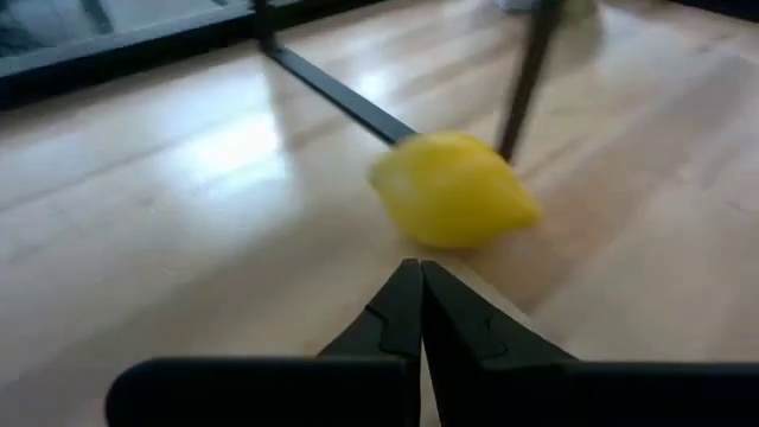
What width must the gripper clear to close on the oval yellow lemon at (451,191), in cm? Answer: about 4.5 cm
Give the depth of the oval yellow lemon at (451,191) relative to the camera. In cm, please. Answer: about 12.9 cm
